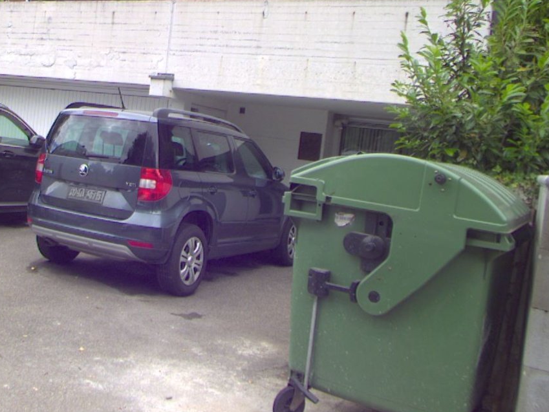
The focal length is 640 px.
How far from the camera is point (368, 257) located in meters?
3.25

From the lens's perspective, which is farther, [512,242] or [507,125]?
[507,125]

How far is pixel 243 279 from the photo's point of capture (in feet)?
23.5

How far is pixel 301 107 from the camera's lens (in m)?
10.9

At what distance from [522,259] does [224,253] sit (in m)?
3.78

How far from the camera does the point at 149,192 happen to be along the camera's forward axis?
554cm

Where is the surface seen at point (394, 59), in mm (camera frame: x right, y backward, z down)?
(1498, -8630, -1820)

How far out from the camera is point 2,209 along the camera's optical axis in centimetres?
789

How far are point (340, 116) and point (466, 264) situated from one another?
341 inches

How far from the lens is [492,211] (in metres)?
3.03

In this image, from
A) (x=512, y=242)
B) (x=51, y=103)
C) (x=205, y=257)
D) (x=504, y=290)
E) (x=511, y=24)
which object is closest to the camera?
(x=512, y=242)

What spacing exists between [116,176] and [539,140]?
3.24 meters

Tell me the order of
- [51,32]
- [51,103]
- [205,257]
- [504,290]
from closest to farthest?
[504,290]
[205,257]
[51,32]
[51,103]

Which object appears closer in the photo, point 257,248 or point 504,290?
point 504,290

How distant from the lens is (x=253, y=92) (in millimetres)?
9279

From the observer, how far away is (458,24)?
4.95 metres

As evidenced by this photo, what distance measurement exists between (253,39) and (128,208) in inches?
176

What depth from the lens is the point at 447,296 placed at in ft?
10.4

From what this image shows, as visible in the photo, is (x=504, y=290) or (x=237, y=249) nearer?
(x=504, y=290)

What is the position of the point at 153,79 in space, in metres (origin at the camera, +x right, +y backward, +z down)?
(-1.83, -9.47, -1.84)

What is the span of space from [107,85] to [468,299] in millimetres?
8498

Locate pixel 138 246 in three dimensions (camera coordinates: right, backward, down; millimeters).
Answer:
(-1203, -5596, 351)

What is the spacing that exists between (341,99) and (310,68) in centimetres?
59
